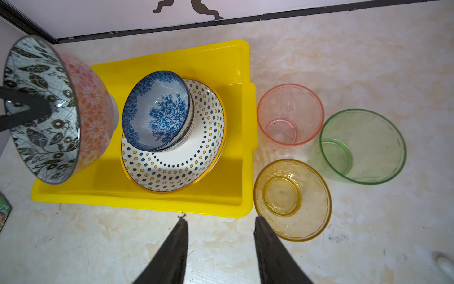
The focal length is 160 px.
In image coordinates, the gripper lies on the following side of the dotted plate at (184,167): right.
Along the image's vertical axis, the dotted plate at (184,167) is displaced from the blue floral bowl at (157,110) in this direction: down.
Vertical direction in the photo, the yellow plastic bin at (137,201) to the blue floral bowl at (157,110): up.
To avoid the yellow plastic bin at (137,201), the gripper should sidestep right.
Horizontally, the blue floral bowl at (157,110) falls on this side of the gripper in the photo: left
